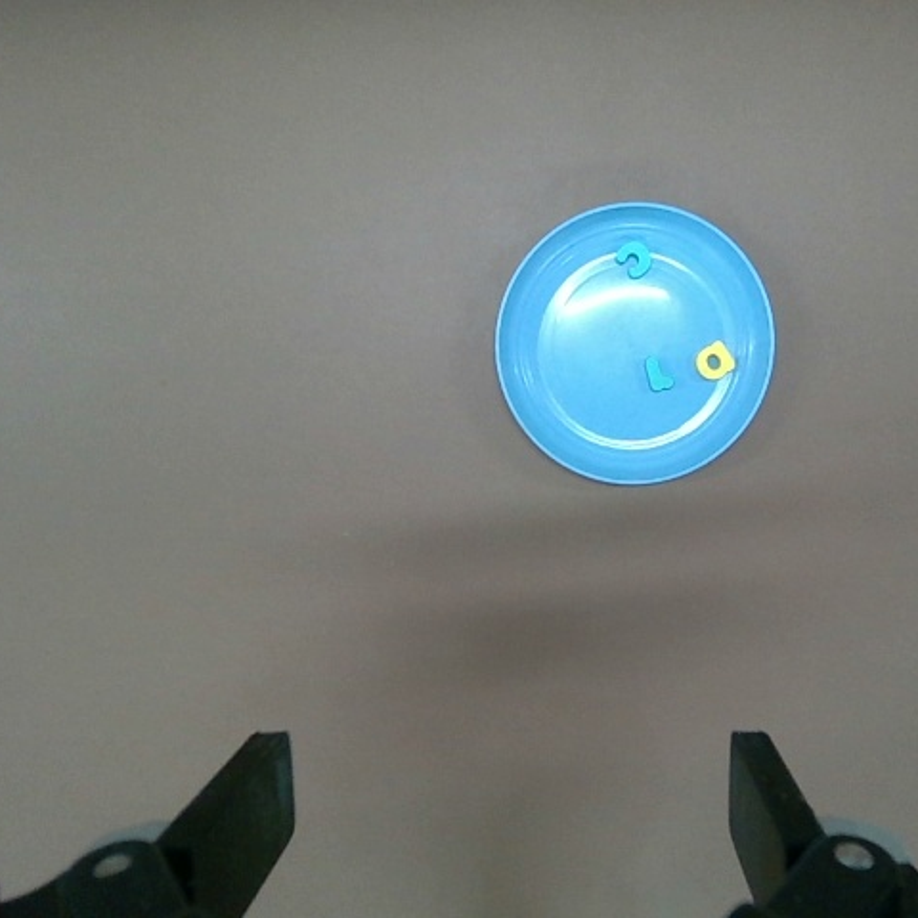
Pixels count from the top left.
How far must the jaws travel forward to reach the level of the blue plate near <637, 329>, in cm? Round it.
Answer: 39 cm.
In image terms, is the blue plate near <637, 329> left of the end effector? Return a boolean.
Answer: False
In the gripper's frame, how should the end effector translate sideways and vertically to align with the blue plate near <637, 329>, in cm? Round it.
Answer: Right: 7 cm, then up: 13 cm.
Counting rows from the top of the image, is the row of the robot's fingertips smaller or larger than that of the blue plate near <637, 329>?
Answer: Larger.
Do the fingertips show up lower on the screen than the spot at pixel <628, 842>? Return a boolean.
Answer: False.
